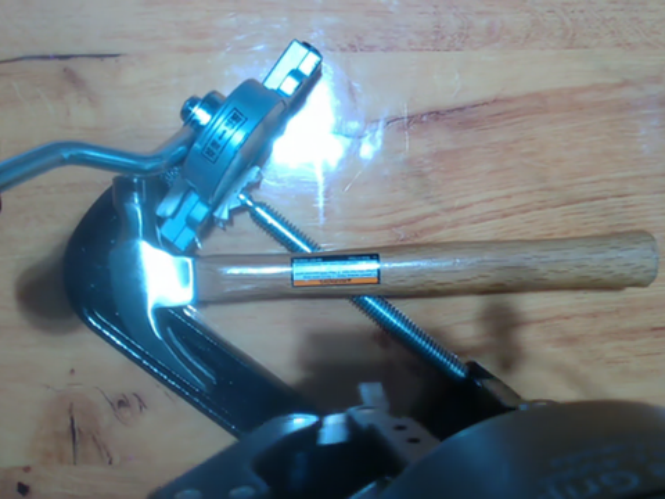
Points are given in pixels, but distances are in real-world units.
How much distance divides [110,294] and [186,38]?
0.174 meters

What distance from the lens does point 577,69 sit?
423mm

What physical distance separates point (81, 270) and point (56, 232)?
0.035 meters

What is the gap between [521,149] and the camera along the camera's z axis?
0.424 meters

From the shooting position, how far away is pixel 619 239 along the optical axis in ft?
1.278

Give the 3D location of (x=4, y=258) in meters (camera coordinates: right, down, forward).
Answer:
(-0.217, 0.006, 0.413)

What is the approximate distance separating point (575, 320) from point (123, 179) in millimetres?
310

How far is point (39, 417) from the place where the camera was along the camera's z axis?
0.421 meters

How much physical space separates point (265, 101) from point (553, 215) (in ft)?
0.705

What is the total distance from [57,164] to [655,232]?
0.376 meters

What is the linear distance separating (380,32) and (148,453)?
0.323m

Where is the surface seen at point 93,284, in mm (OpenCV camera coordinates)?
(-154, 23, 402)

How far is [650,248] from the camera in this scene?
1.257 ft

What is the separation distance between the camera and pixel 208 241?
417 millimetres

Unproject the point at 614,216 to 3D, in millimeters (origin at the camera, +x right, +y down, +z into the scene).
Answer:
(191, -22, 430)

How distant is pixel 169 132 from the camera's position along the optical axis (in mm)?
414

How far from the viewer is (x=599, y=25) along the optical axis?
42.2 centimetres

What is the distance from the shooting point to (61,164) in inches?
10.98
